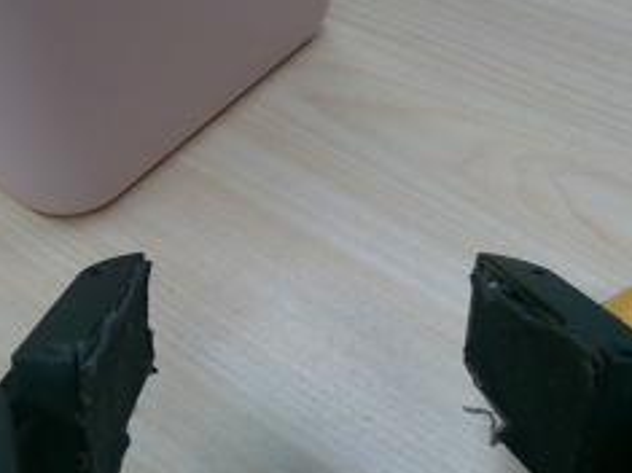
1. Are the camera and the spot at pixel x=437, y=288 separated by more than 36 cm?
nope
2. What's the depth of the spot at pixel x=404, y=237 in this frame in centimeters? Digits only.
17.9
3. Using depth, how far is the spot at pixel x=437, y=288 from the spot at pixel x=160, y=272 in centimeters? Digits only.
7.8
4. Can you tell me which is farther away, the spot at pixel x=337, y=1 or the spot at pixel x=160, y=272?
spot at pixel x=337, y=1
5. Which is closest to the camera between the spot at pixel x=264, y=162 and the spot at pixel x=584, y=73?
spot at pixel x=264, y=162
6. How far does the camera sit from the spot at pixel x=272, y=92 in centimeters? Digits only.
21.4
